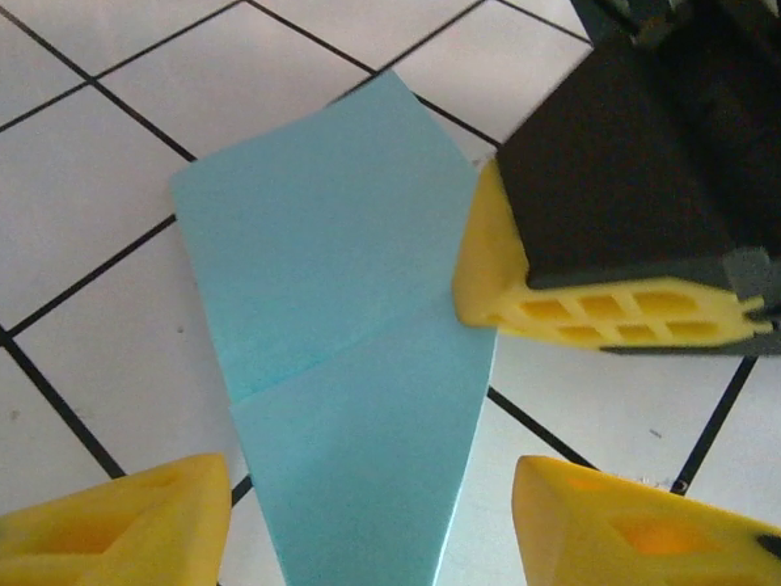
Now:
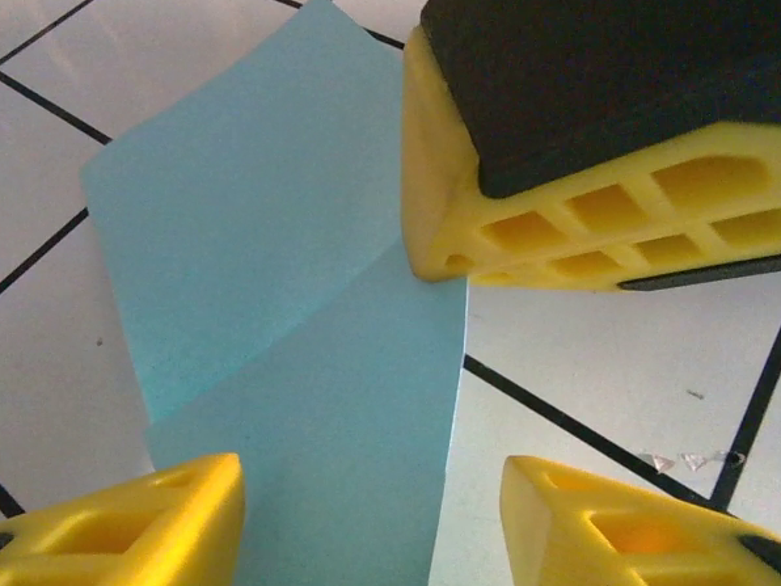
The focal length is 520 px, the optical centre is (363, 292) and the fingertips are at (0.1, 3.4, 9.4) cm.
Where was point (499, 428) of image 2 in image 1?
[503, 440]
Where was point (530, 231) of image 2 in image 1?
[549, 309]
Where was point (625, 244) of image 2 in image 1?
[608, 325]
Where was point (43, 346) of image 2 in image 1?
[134, 327]
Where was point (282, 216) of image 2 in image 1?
[348, 253]
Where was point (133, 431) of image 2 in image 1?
[212, 408]
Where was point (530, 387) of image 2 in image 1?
[529, 412]
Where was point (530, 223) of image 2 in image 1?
[551, 306]
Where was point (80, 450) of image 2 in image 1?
[165, 418]
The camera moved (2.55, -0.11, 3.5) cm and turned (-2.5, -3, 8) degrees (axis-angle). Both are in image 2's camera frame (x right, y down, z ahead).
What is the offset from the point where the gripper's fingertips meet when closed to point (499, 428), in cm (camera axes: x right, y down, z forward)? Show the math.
Same point in image 1: (503, 440)
Lens distortion: small
Without the rotation = (503, 440) rotated by (2.5, 3, -8) degrees = (549, 395)
Shift in x = 549 - 499 = 50 px
Pixels from centre = 549 - 363 = 186 px
Depth = (focal length * move right - pixels from centre * move ahead) / shift = (520 * 2.55 - 186 * 3.5) / 50 = (1326 - 651) / 50 = 675 / 50 = 13.5 cm
Right of the camera = (x - centre x) * depth / focal length = (499 - 363) * 13.5 / 520 = 3.5 cm
Down from the camera = (y - centre y) * depth / focal length = (428 - 292) * 13.5 / 520 = 3.5 cm
From the fingertips = (right, down, depth) - fingertips = (3.5, 3.5, 13.5) - (0.1, 3.4, 9.4) = (3.4, 0.1, 4.1) cm
Between the fingers? no
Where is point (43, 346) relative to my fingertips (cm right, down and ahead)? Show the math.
Same point in image 1: (134, 327)
Lens distortion: small
Without the rotation = (134, 327) rotated by (2.5, 3, -8) degrees = (172, 333)
Shift in x = 172 - 43 = 129 px
Pixels from centre = 172 - 363 = -191 px
Depth = (focal length * move right - pixels from centre * move ahead) / shift = (520 * 2.55 - (-191) * 3.5) / 129 = (1326 - (-668.5)) / 129 = 1994.5 / 129 = 15.5 cm
Right of the camera = (x - centre x) * depth / focal length = (43 - 363) * 15.5 / 520 = -9.5 cm
Down from the camera = (y - centre y) * depth / focal length = (346 - 292) * 15.5 / 520 = 1.6 cm
From the fingertips = (right, down, depth) - fingertips = (-9.5, 1.6, 15.5) - (0.1, 3.4, 9.4) = (-9.6, -1.8, 6.1) cm
Between the fingers? no
